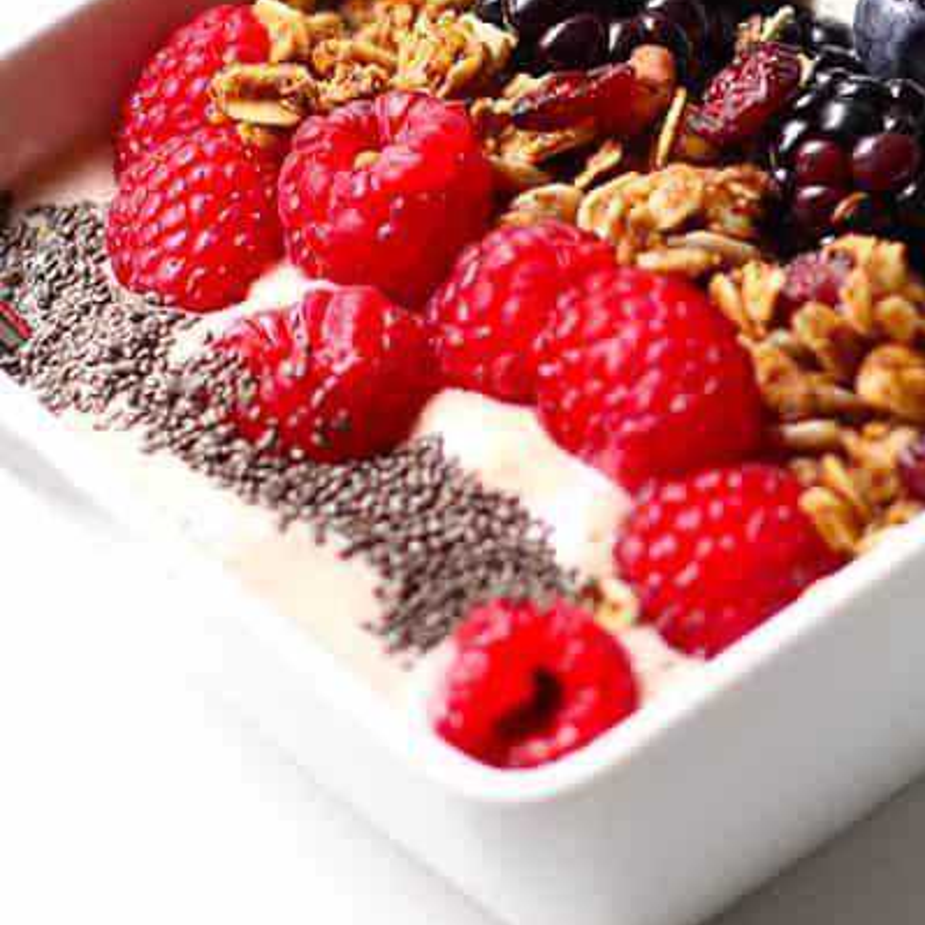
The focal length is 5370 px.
Prompt: The dried cranberry near column 596, row 98 — depth (inches)? No need to be exact. Write numbers in words.
Response: twenty-two inches

